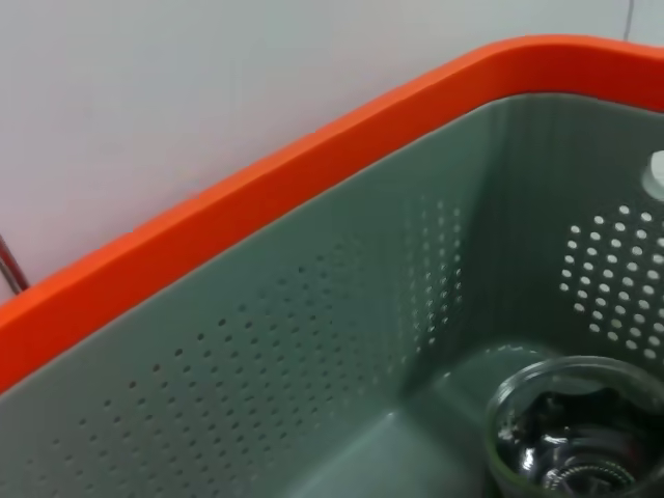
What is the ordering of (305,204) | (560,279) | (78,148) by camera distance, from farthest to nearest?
(560,279)
(305,204)
(78,148)

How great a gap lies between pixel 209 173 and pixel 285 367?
97 mm

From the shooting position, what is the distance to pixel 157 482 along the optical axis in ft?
0.885

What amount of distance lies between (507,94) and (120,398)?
0.684ft

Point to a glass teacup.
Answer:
(576,432)

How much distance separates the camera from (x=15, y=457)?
215mm

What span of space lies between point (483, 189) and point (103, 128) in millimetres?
184

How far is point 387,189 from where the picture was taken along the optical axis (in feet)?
0.908

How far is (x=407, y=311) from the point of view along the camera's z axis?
33.3 cm

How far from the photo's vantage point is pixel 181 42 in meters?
0.221

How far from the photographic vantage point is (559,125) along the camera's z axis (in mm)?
291

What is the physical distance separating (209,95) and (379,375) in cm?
18.1

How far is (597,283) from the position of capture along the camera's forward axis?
0.329 metres

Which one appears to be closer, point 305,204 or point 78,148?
point 78,148

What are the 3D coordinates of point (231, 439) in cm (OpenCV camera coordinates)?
(-4.3, 8.6, 29.1)

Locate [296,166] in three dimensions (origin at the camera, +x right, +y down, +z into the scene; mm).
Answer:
(-11, -33, 240)

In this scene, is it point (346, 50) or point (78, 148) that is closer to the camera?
point (78, 148)

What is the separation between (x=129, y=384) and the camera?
9.22 inches
